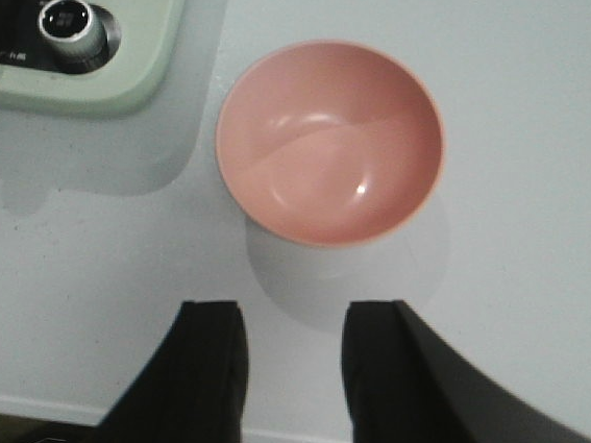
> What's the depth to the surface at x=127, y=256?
13.3 inches.
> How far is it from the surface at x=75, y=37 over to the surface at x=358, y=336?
10.6 inches.
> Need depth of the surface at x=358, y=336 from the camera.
3.8 inches.
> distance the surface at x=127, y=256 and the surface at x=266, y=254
3.6 inches.
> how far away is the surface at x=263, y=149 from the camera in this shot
13.5 inches.
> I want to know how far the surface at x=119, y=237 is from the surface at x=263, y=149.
4.4 inches.
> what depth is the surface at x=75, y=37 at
11.4 inches.
